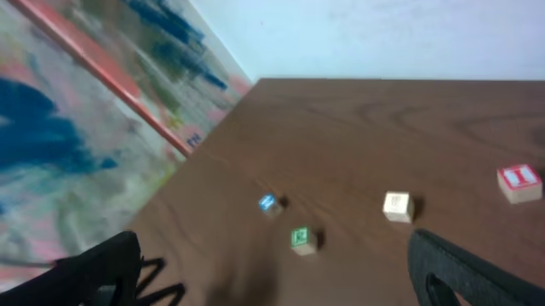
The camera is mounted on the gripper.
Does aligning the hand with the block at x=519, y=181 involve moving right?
Yes
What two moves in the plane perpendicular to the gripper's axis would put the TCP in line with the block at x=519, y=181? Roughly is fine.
Right by 0.28 metres, down by 0.09 metres
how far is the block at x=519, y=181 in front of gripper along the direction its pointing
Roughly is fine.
About 0.20 metres
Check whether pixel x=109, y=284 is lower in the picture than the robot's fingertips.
Yes
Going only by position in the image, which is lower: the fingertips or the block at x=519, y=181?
The fingertips
